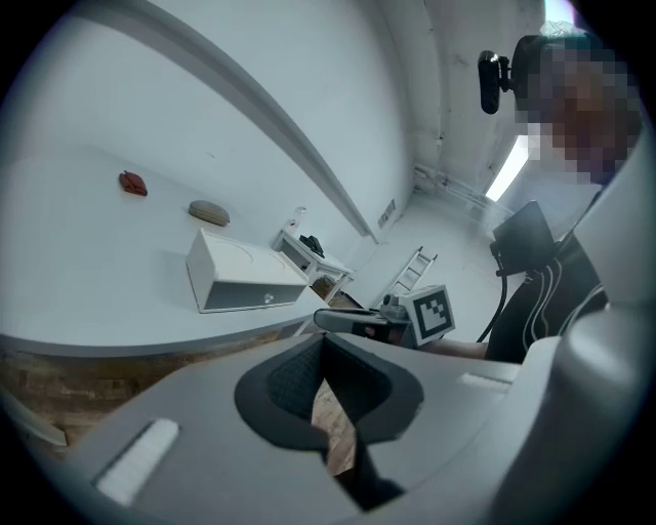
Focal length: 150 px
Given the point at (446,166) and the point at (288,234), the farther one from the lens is the point at (446,166).
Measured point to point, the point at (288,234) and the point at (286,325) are 1.26 m apart.
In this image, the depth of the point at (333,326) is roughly 0.20 m.
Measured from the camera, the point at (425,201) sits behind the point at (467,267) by 0.60 m.
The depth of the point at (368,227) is 2.57 m.
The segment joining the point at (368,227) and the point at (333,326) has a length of 2.56 m.
